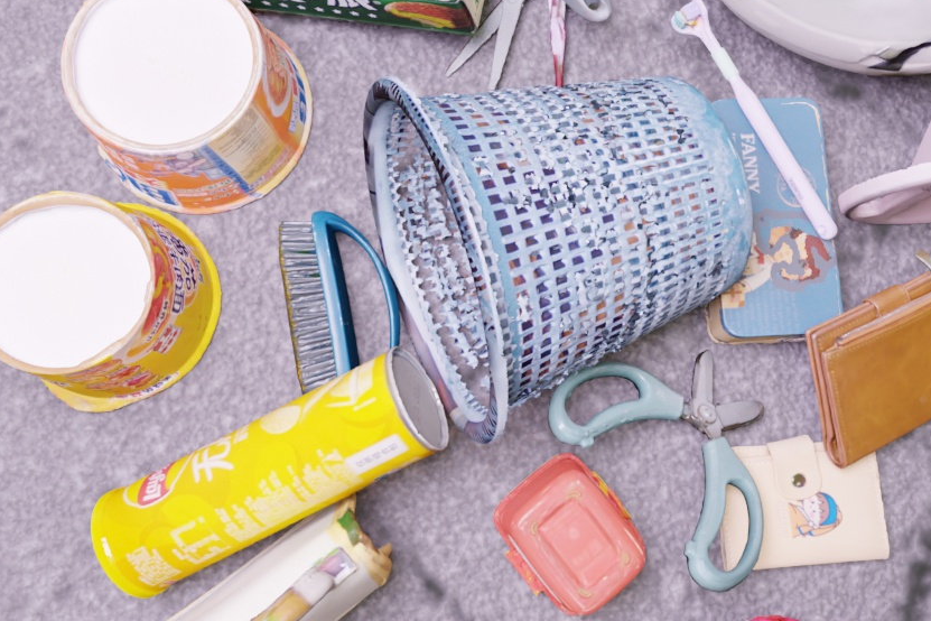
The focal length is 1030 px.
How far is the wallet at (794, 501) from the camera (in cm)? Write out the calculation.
Opposite edges: (720, 529), (887, 529)
Actual size across the view ≈ 11.5 cm
Size in pixels = 887 - 720 = 167 px
Distance from the camera = focal length · actual size / size in pixels = 1030 · 11.5 / 167 = 70.9 cm
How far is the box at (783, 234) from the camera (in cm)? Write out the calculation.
Opposite edges: (772, 97), (772, 342)
Actual size across the view ≈ 17.4 cm
Size in pixels = 342 - 97 = 245 px
Distance from the camera = focal length · actual size / size in pixels = 1030 · 17.4 / 245 = 73.2 cm
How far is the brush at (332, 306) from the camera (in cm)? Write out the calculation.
Opposite edges: (320, 210), (346, 372)
Actual size across the view ≈ 11.0 cm
Size in pixels = √((346 - 320)² + (372 - 210)²) = 164 px
Distance from the camera = focal length · actual size / size in pixels = 1030 · 11.0 / 164 = 69.1 cm
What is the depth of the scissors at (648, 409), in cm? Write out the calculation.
Opposite edges: (570, 375), (754, 565)
Actual size across the view ≈ 17.3 cm
Size in pixels = √((754 - 570)² + (565 - 375)²) = 264 px
Distance from the camera = focal length · actual size / size in pixels = 1030 · 17.3 / 264 = 67.5 cm
